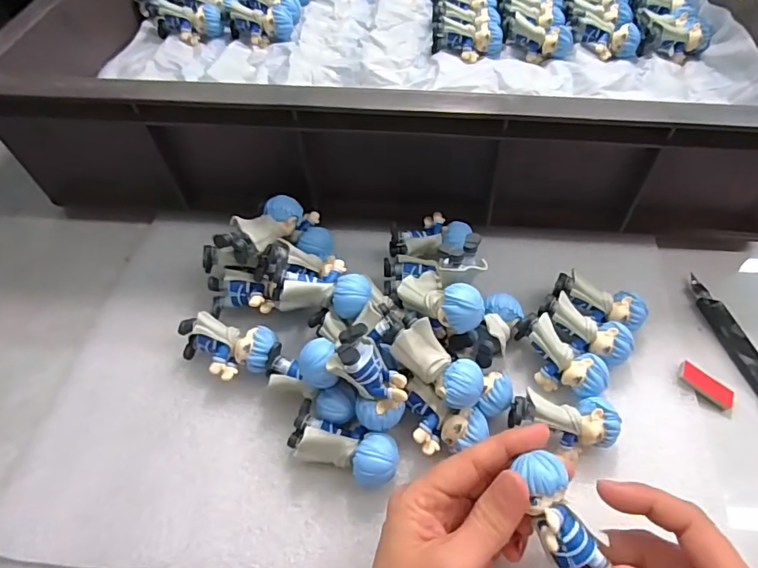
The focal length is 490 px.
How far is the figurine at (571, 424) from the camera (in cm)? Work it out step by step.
Opposite edges: (507, 414), (621, 429)
True size ≈ 6.7 cm
Apparent size = √((621 - 507)² + (429 - 414)²) = 115 px
Distance = focal length × true size / apparent size = 490 × 6.7 / 115 = 28.5 cm
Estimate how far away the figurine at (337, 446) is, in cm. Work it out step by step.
Opposite edges: (292, 432), (397, 468)
True size ≈ 6.4 cm
Apparent size = √((397 - 292)² + (468 - 432)²) = 111 px
Distance = focal length × true size / apparent size = 490 × 6.4 / 111 = 28.3 cm
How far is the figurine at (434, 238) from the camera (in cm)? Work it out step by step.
Opposite edges: (389, 240), (479, 240)
True size ≈ 6.8 cm
Apparent size = 479 - 389 = 90 px
Distance = focal length × true size / apparent size = 490 × 6.8 / 90 = 37.0 cm
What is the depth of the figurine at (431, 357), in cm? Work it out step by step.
Opposite edges: (400, 329), (478, 402)
True size ≈ 6.2 cm
Apparent size = √((478 - 400)² + (402 - 329)²) = 107 px
Distance = focal length × true size / apparent size = 490 × 6.2 / 107 = 28.4 cm
